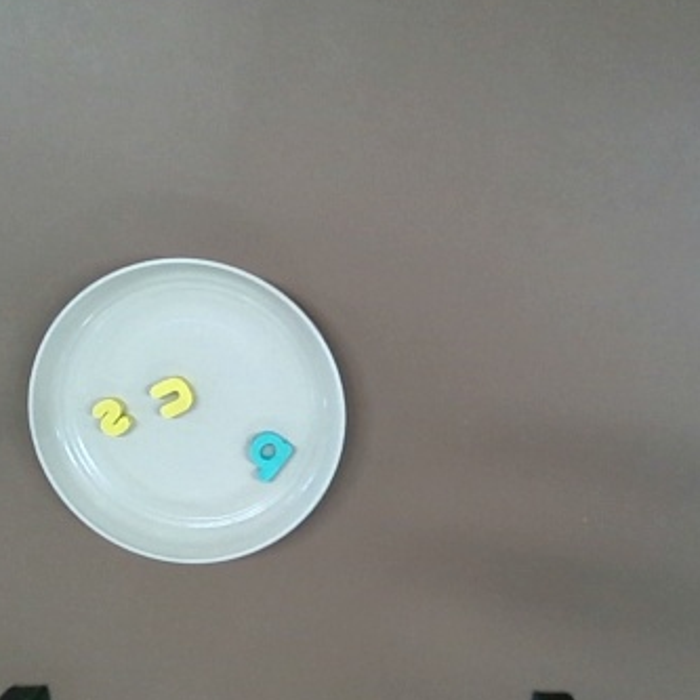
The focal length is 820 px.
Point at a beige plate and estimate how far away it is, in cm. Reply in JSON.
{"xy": [177, 507], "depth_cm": 54.9}
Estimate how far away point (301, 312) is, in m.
0.495
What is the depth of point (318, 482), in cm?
52.7
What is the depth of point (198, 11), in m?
0.475
